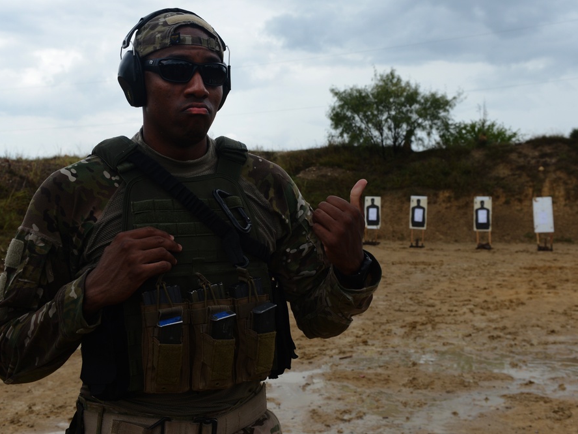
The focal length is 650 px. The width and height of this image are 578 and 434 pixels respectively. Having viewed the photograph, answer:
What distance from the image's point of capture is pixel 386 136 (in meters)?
28.0

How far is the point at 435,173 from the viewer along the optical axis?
25227 mm

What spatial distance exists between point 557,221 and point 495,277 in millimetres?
10762

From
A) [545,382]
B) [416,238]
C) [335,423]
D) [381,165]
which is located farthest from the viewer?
[381,165]

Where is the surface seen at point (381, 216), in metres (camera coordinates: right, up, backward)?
(3.31, 0.04, -23.57)

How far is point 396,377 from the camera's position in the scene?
6280 mm

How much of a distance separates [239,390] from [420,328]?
21.5 feet

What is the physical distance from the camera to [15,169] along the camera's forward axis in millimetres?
14816

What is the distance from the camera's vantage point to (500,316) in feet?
29.2

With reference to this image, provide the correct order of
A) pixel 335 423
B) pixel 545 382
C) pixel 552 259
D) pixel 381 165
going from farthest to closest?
pixel 381 165 → pixel 552 259 → pixel 545 382 → pixel 335 423

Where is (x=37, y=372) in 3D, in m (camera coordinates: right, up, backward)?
(-0.73, -0.45, -1.89)

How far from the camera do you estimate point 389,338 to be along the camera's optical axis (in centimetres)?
779

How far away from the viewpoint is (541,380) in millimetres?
6146

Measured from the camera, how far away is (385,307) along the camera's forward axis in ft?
31.5

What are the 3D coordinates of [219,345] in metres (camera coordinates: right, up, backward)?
(-0.20, -0.37, -1.88)

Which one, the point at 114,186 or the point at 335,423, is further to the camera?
the point at 335,423

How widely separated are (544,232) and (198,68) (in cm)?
2057

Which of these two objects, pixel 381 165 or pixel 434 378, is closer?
pixel 434 378

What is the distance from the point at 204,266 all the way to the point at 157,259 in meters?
0.20

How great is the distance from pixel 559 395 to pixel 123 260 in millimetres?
5031

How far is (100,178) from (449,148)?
26.4 meters

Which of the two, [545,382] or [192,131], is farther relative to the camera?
[545,382]

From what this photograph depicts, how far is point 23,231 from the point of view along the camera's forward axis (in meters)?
1.85
